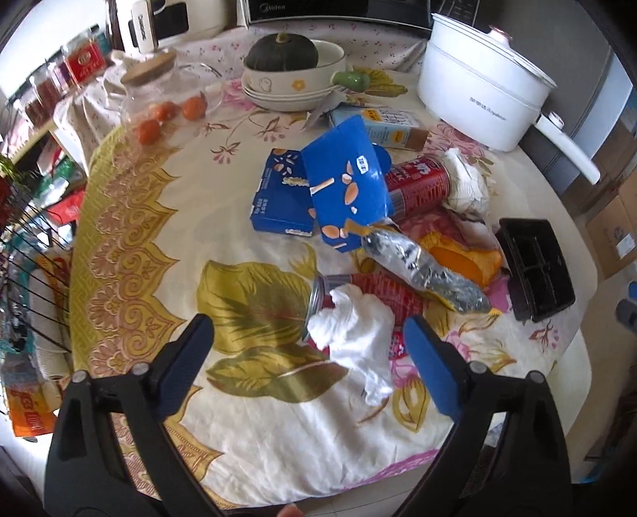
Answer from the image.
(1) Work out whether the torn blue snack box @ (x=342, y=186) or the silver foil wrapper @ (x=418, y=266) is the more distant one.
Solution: torn blue snack box
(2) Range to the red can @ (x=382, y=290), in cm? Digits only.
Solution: 15.9
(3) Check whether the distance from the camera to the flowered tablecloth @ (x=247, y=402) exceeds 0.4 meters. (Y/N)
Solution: N.
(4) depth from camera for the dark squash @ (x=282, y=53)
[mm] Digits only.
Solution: 238
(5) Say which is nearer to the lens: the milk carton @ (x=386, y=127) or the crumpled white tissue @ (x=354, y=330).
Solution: crumpled white tissue
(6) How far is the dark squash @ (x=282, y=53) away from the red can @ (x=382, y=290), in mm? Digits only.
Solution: 303
